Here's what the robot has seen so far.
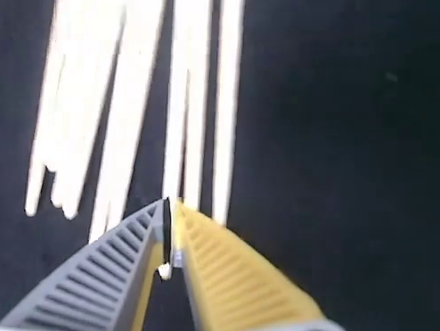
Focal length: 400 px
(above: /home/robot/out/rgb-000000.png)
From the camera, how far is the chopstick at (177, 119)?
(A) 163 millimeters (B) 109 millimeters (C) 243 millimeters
(A)
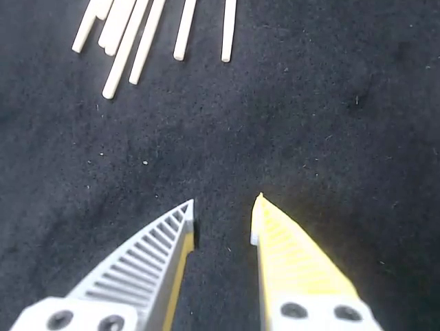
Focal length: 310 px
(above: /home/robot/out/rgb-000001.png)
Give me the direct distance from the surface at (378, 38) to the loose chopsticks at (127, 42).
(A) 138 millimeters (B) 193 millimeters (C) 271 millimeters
(A)
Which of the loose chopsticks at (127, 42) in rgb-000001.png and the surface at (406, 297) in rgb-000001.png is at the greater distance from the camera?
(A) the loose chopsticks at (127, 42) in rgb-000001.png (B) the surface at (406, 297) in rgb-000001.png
(A)
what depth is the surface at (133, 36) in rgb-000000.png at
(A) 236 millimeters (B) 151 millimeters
(B)
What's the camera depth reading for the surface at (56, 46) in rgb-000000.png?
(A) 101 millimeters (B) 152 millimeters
(B)
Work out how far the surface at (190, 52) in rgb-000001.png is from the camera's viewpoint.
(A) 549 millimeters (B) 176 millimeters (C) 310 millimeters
(B)
